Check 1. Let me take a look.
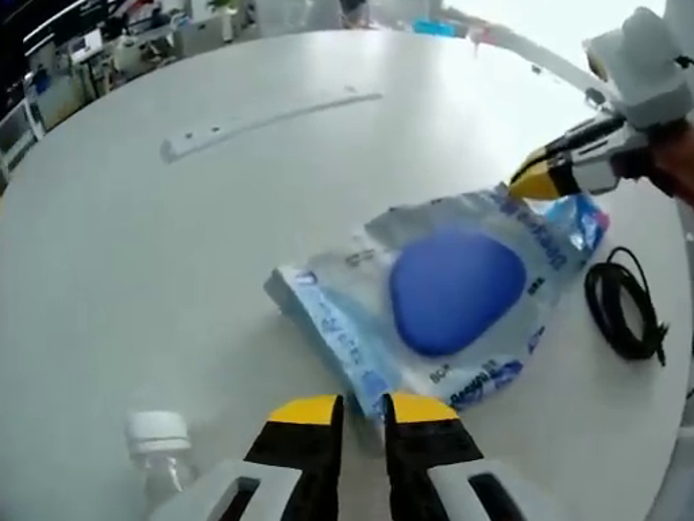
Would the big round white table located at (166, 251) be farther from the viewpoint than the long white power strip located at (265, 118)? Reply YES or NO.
NO.
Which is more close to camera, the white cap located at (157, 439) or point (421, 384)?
The white cap located at (157, 439).
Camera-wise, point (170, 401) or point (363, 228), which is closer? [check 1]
The closer one is point (170, 401).
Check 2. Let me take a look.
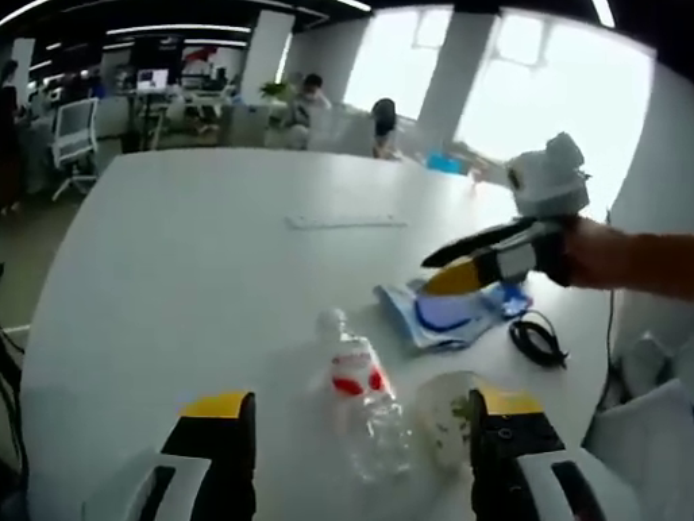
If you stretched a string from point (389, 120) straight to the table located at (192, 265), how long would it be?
About 187.5 cm, straight-line.
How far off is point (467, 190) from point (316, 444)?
Around 132.1 cm.
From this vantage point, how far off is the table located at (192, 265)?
36.6 cm, roughly.
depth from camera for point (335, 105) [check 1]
About 32.8 cm.
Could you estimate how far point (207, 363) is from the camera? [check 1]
Looks like 14.2 cm.
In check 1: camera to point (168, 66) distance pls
The camera is 52.8 cm from point (168, 66).
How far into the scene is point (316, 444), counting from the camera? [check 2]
That's 21.3 cm.
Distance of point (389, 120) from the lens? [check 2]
186.2 cm.
